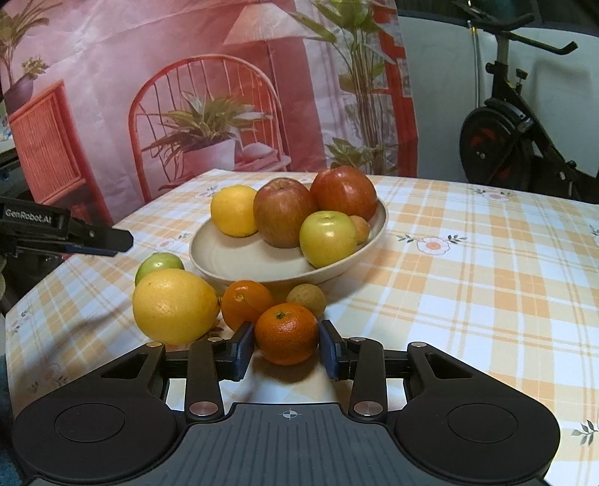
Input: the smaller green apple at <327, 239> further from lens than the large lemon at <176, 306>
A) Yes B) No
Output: A
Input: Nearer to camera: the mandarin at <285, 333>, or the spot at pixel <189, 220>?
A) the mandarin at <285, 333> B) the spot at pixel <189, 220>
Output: A
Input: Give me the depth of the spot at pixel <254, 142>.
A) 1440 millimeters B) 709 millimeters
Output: B
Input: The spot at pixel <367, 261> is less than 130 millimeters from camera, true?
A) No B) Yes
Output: A
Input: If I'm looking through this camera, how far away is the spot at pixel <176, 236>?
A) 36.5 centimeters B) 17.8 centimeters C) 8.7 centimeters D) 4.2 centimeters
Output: A
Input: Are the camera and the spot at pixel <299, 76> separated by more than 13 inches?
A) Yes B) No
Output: A
